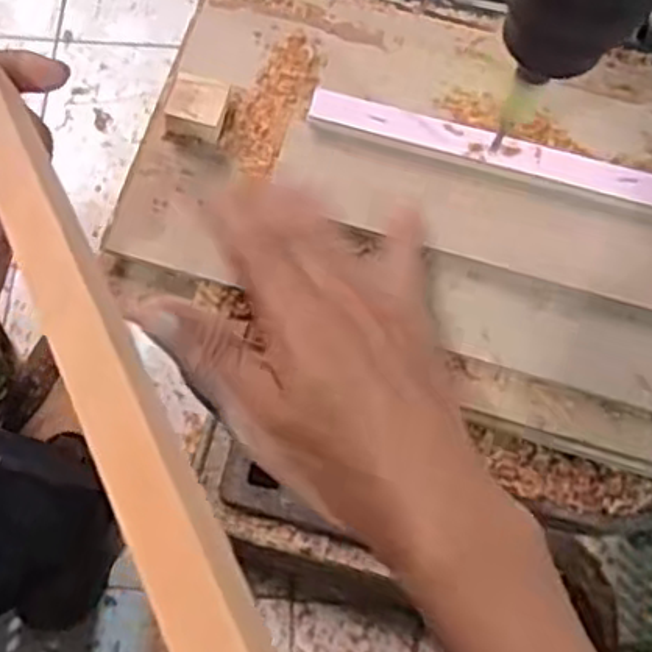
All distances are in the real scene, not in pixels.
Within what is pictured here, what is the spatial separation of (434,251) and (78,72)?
715mm

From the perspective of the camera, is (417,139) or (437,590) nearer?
(437,590)

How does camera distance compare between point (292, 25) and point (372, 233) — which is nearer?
point (372, 233)

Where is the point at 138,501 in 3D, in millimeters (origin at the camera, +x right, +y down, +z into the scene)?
(-46, 42, 229)

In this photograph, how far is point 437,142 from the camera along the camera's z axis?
17.39 inches

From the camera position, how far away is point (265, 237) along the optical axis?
1.257ft

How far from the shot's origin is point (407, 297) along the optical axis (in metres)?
0.40

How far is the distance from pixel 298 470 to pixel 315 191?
0.459 feet

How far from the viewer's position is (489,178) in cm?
44.1

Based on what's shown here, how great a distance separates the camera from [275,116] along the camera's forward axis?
0.45 m

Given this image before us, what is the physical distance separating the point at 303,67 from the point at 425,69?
65 mm

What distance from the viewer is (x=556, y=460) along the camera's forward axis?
435 mm

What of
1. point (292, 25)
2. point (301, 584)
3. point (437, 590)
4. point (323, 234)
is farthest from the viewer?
point (301, 584)

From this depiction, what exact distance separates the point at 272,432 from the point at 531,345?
14.8cm

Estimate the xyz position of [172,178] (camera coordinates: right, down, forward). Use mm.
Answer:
(-74, -71, 431)

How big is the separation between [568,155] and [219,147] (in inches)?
6.58

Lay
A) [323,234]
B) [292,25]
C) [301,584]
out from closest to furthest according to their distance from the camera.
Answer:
[323,234], [292,25], [301,584]

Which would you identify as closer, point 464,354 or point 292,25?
point 464,354

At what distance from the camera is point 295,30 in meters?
0.47

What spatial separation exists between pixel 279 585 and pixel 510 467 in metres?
0.47

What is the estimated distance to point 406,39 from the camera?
481 mm

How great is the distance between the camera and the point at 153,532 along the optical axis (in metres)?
0.23

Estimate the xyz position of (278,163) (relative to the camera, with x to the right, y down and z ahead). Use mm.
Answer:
(-23, -79, 437)
